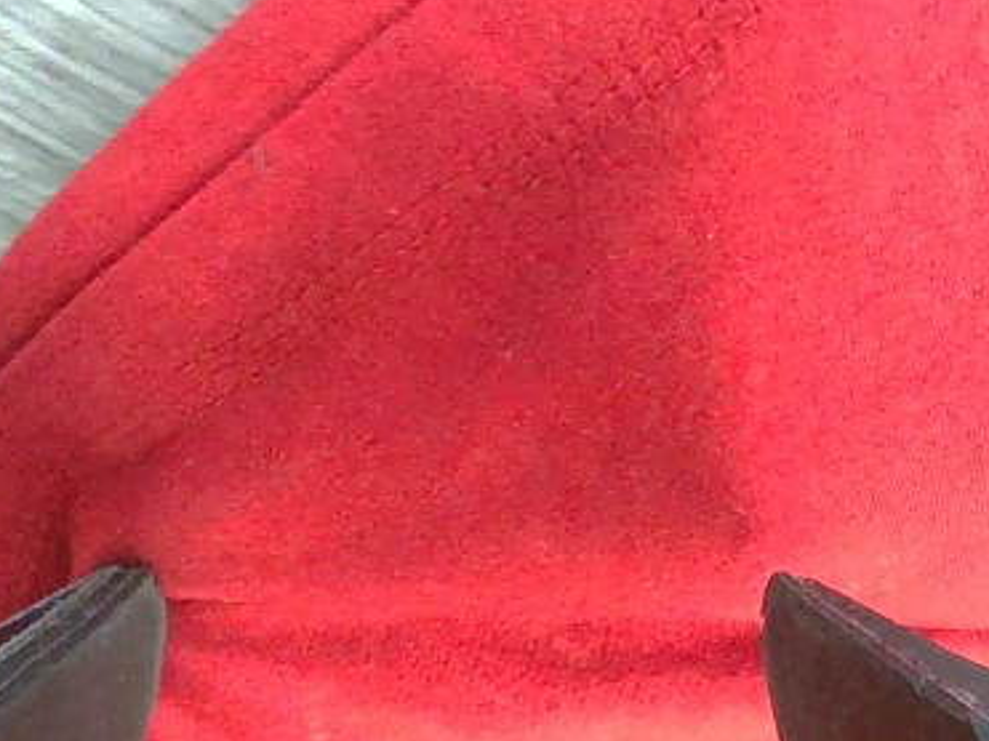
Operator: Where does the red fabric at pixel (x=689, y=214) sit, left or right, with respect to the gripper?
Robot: Hmm, right.
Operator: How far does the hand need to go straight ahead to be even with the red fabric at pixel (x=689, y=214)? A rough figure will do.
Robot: 4 centimeters in the pointing direction.
